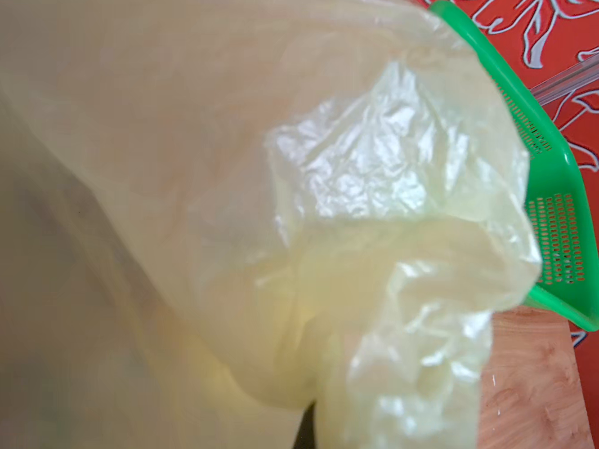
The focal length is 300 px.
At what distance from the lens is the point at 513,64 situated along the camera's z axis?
57.4 cm

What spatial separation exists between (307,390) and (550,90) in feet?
2.701

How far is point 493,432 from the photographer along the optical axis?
1.081 feet

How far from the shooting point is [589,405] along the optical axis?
0.499 metres

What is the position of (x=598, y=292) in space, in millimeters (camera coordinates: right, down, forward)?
(382, 82, 341)

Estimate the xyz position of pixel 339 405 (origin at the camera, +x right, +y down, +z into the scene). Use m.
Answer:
(0.011, 0.044, 0.079)

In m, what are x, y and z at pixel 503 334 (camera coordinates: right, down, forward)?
(0.282, 0.142, 0.385)

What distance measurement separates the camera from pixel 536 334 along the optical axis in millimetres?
432

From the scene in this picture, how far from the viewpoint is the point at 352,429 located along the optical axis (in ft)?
0.234

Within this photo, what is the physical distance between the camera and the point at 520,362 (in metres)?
0.392

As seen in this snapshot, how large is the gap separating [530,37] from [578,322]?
1.642 ft

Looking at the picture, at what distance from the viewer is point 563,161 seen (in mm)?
403

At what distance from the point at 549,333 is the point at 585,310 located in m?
0.146

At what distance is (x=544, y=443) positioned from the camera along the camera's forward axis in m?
0.379

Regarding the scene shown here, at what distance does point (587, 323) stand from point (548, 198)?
0.198 meters

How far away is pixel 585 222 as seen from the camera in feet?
1.241
